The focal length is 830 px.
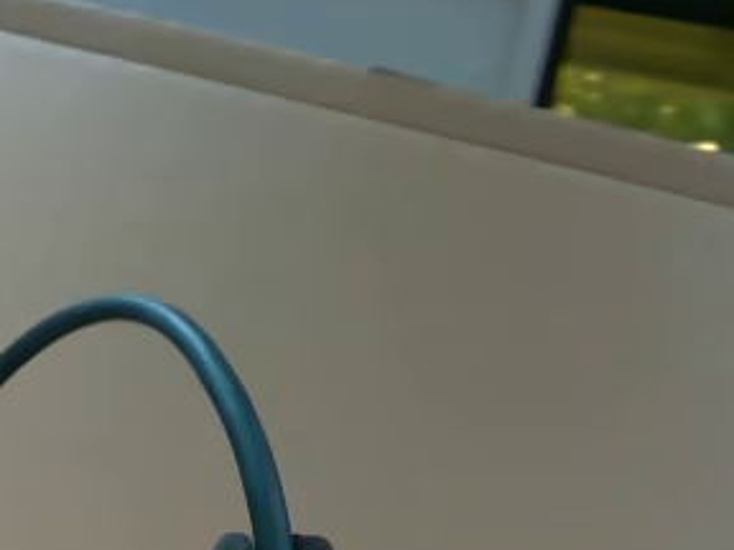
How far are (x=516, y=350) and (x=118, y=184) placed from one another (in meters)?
0.289

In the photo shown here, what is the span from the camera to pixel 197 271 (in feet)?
1.804

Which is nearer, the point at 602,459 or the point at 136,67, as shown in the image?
the point at 602,459

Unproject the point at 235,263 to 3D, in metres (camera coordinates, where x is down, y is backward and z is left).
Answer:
(-0.008, -0.548, 0.089)

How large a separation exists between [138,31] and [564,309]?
34.7cm

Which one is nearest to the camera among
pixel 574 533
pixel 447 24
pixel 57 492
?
pixel 574 533

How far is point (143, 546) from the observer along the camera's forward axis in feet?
1.814

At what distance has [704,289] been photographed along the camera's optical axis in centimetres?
52.3

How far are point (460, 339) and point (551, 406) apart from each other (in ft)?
0.225

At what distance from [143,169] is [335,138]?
135 mm

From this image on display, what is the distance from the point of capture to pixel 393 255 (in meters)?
0.538

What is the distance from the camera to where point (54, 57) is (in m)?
0.573

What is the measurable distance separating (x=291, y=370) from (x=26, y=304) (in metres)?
0.196

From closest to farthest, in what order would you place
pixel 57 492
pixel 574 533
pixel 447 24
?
pixel 574 533 → pixel 57 492 → pixel 447 24

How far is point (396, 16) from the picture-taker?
1.657m

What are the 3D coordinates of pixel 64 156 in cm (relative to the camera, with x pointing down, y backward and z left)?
(-8.4, -56.7, 21.5)

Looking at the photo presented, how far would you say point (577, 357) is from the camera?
52.6 centimetres

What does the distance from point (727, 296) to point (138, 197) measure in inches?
15.01

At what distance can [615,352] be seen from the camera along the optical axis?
1.722ft

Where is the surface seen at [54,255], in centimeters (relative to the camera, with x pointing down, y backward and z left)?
(-1.3, -56.2, 22.0)

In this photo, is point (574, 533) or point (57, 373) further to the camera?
point (57, 373)

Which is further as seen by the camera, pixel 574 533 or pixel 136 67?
pixel 136 67

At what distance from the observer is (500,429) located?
20.73 inches
